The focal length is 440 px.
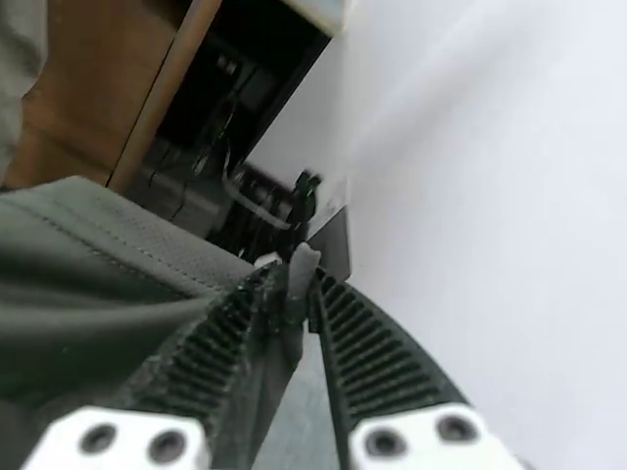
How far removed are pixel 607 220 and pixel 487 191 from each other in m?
0.212

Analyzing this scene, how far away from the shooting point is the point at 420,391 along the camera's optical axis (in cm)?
8.8

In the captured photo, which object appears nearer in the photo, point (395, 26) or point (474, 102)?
point (474, 102)

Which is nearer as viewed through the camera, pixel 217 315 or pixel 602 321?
pixel 217 315

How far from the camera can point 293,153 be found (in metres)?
1.435

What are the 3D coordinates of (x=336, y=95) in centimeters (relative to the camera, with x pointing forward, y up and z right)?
(129.3, 38.6, 8.2)

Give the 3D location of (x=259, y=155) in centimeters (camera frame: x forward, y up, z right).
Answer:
(146.5, 24.1, -16.2)

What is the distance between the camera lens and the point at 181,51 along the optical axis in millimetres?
846

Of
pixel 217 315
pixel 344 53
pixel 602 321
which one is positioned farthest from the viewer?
pixel 344 53

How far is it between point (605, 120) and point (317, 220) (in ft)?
2.846

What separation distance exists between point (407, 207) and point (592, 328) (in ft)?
1.508

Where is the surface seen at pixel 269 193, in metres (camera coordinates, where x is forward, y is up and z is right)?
(1.461, 0.115, -0.126)

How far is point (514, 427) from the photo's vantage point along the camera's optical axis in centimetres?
54.1

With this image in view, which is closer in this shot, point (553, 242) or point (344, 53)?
point (553, 242)

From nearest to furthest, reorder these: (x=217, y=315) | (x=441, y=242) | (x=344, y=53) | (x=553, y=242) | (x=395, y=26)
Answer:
(x=217, y=315) < (x=553, y=242) < (x=441, y=242) < (x=395, y=26) < (x=344, y=53)

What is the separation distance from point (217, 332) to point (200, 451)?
3.2cm

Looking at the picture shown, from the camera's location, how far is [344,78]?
4.488 feet

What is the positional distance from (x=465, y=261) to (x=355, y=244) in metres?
0.387

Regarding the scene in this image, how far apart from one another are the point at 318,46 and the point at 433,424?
1358mm

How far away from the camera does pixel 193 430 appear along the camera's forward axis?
7.5cm

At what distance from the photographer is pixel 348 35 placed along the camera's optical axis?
1251 millimetres

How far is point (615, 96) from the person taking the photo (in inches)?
22.11

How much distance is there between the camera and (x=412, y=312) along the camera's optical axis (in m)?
0.793
